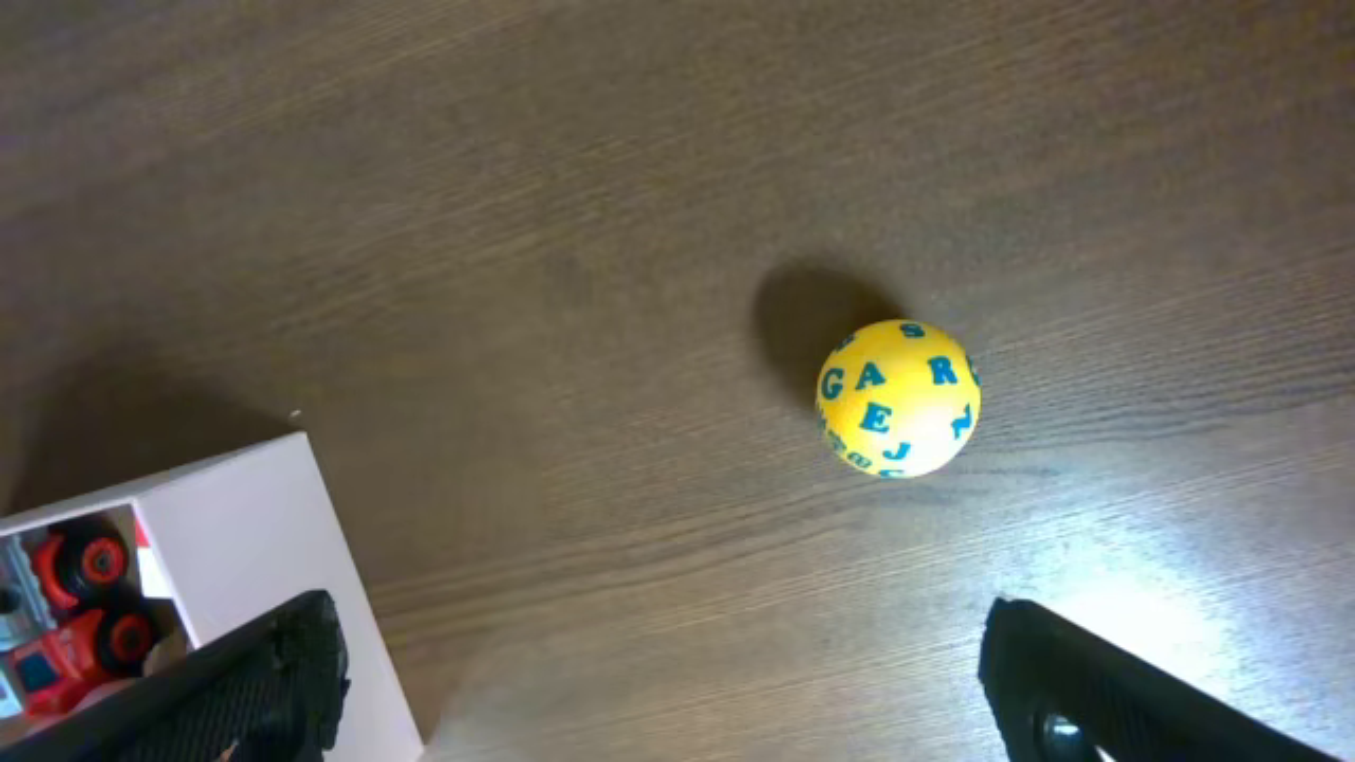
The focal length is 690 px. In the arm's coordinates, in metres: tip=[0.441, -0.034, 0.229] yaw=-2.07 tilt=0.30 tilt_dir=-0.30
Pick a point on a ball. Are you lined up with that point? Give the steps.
Ball: at (900, 394)
Where the gripper would land: (704, 387)
Gap right in the image ~ 0.075 m
Gap up in the image ~ 0.008 m
Image right, in the arm's axes = (cos(yaw), sin(yaw)) = (cos(-2.07), sin(-2.07)) = (-0.479, -0.878)
Image up, in the arm's axes = (-sin(yaw), cos(yaw)) = (0.878, -0.479)
Move = gap right * image right + gap up * image up = 0.075 * (-0.479, -0.878) + 0.008 * (0.878, -0.479) = (-0.029, -0.070) m
Target = tip + move = (0.441, -0.034) + (-0.029, -0.070) = (0.412, -0.104) m
Length of the move = sqrt((-0.029)**2 + (-0.070)**2) = 0.076 m
Lined up (within 0.02 m)? 0.076 >= 0.02, so no
